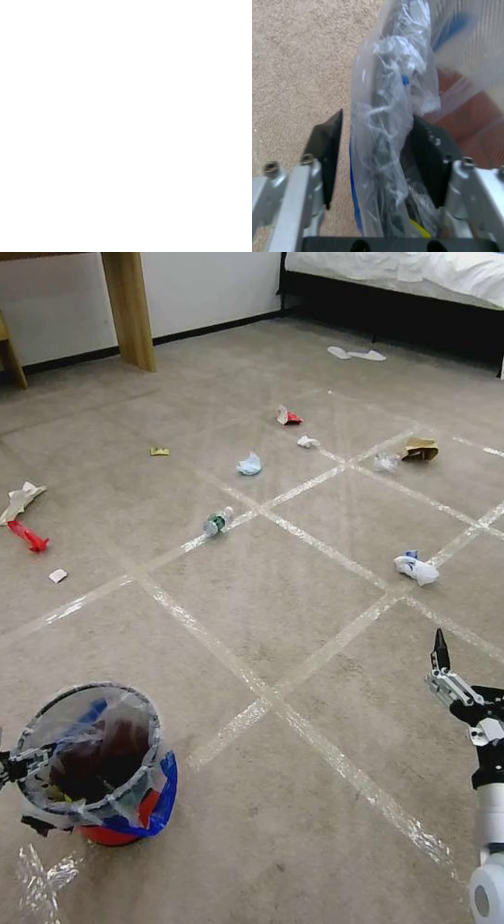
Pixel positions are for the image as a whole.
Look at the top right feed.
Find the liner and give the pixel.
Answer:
[389,104]

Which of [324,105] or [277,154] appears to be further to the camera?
[324,105]

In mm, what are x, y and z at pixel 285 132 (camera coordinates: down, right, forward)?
(8, -170, 299)

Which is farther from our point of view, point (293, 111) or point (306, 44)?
point (306, 44)

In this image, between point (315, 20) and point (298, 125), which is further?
point (315, 20)

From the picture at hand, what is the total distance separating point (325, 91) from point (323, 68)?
3.9cm

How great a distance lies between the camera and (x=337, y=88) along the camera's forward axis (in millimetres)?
345

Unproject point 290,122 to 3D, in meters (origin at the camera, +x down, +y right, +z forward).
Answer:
(-0.005, -0.163, 0.306)

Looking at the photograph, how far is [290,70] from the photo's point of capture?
12.85 inches

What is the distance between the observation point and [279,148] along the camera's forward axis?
11.44 inches

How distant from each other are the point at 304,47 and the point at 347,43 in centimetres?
9.3

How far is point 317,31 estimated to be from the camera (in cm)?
36.1

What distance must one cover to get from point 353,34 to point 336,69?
0.263 feet

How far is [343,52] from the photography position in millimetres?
366

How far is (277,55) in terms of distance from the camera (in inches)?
12.85

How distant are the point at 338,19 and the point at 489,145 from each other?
0.34 metres

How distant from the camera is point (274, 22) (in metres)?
0.34

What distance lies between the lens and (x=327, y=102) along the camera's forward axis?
332 mm
